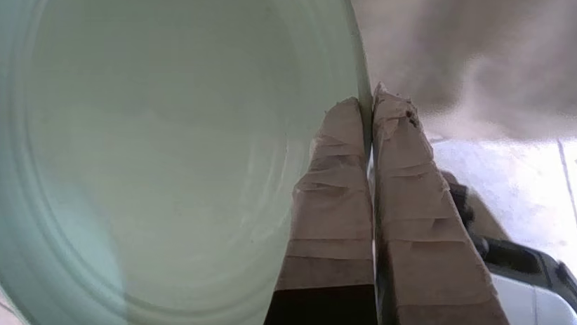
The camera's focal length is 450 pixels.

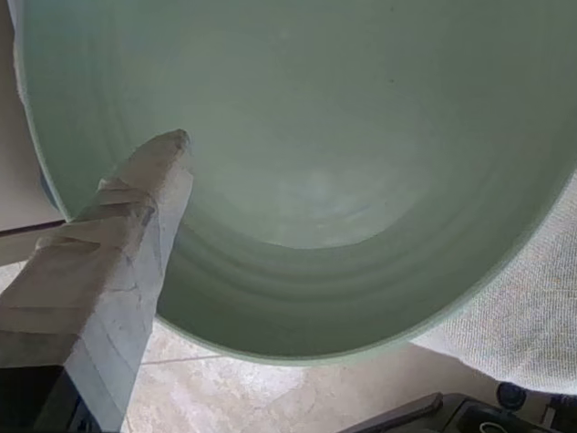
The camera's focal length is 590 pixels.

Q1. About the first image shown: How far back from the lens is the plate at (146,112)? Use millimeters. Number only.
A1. 194

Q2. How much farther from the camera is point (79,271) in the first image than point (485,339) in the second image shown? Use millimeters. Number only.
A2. 28

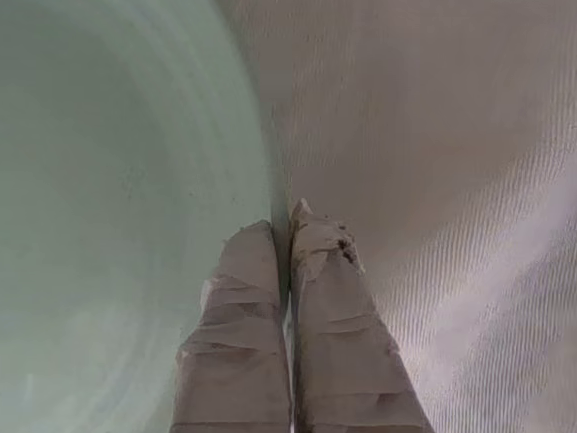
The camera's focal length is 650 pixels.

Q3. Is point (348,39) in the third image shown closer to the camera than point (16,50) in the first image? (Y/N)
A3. Y

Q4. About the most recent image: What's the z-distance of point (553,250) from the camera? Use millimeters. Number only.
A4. 135

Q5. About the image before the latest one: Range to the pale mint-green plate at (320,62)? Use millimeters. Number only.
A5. 173

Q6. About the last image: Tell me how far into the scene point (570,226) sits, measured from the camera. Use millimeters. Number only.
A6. 133

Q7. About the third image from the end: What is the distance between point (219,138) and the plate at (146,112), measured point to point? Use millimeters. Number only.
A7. 35

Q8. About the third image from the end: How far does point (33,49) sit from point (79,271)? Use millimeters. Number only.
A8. 96

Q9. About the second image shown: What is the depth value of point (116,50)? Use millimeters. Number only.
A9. 208

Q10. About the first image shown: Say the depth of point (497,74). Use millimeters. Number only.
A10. 164

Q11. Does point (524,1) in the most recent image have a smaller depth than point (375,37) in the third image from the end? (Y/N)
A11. Y

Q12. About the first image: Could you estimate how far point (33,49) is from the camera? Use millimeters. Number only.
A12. 196

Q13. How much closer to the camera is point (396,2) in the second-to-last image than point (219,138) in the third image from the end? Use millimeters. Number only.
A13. 29

